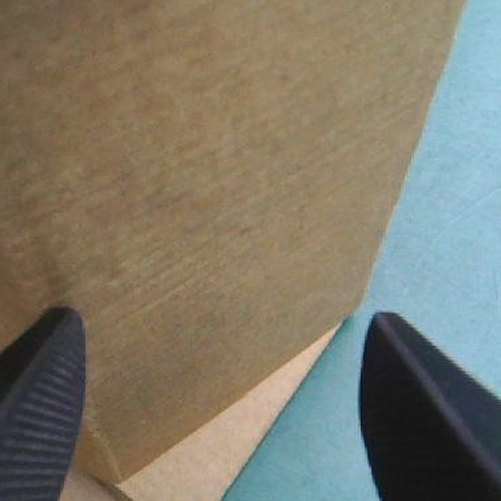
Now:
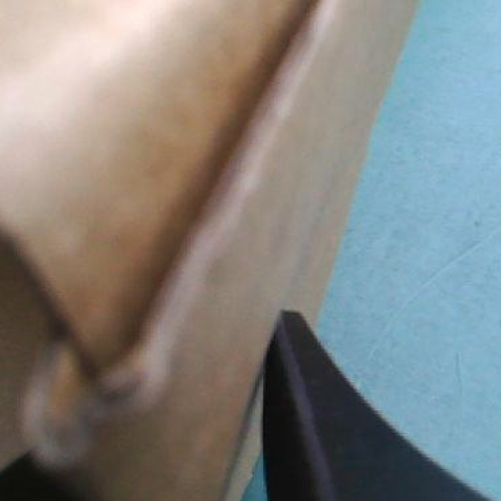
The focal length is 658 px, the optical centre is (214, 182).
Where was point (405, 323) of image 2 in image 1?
[448, 243]
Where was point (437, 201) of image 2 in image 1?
[479, 141]
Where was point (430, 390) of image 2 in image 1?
[470, 298]
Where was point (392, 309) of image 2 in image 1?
[437, 230]
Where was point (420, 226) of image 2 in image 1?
[463, 162]
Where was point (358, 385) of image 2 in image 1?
[406, 291]
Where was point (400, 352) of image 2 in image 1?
[443, 265]
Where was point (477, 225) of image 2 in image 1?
out of view
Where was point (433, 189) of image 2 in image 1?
[476, 131]
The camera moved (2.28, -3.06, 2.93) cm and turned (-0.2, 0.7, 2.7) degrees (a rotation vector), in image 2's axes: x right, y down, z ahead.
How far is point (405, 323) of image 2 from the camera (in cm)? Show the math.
In image 1: (448, 243)
Lens distortion: small
Without the rotation = (448, 243) rotated by (0.2, -0.7, -2.7) degrees = (441, 230)
Shift in y = 230 − 323 = -93 px
Pixels from centre = 230 − 182 = 48 px
Depth = (focal length × move down − pixels from centre × move ahead) / shift = (658 × (-3.06) − 48 × 2.93) / (-93) = (-2013.48 − 140.64) / (-93) = -2154.12 / (-93) = 23.2 cm
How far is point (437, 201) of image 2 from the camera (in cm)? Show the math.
In image 1: (479, 141)
Lens distortion: small
Without the rotation = (479, 141) rotated by (0.2, -0.7, -2.7) degrees = (468, 127)
Shift in y = 127 − 201 = -74 px
Pixels from centre = 127 − 182 = -55 px
Depth = (focal length × move down − pixels from centre × move ahead) / shift = (658 × (-3.06) − (-55) × 2.93) / (-74) = (-2013.48 − (-161.15)) / (-74) = -1852.33 / (-74) = 25.0 cm
